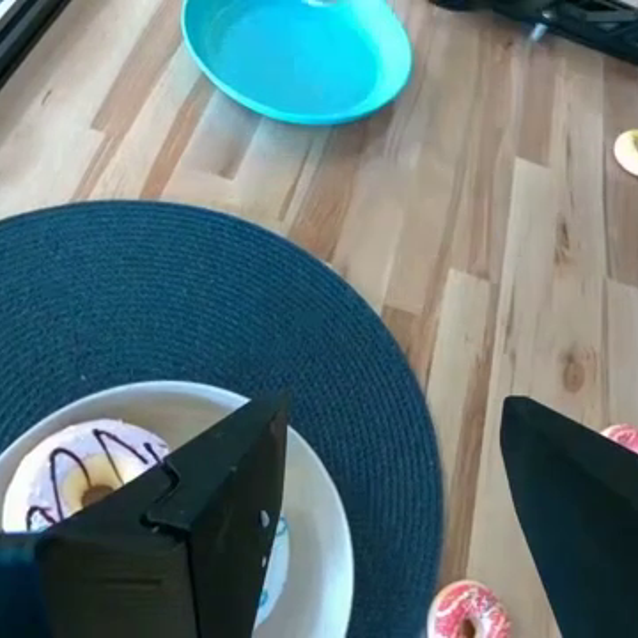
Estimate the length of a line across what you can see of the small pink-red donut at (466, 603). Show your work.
Actual size ≈ 4.4 cm
Edges: (431, 608), (504, 608)
Size in pixels = 504 - 431 = 73 px
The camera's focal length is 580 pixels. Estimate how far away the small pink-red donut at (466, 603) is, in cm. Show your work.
Distance = focal length × actual size / size in pixels = 580 × 4.4 / 73 = 35.0 cm
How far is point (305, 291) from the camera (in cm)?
41.3
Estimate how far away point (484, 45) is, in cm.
60.0
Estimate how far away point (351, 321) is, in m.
0.411
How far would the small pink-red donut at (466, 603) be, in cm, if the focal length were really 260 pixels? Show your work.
Distance = focal length × actual size / size in pixels = 260 × 4.4 / 73 = 15.7 cm
